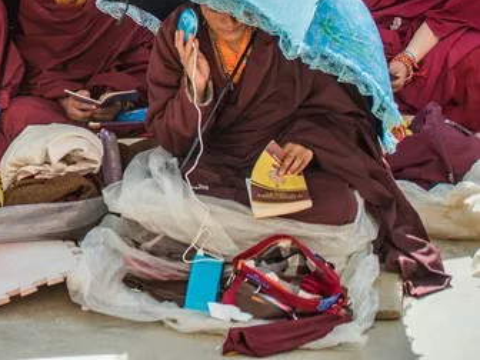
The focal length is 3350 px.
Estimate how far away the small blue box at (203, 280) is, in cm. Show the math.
Edge pixels: (209, 255), (198, 311)
Actual size ~ 17.6 cm
Apparent size = sqrt((209 - 198)**2 + (311 - 255)**2) = 57 px
Depth = focal length * actual size / apparent size = 3350 * 17.6 / 57 = 1034.4 cm
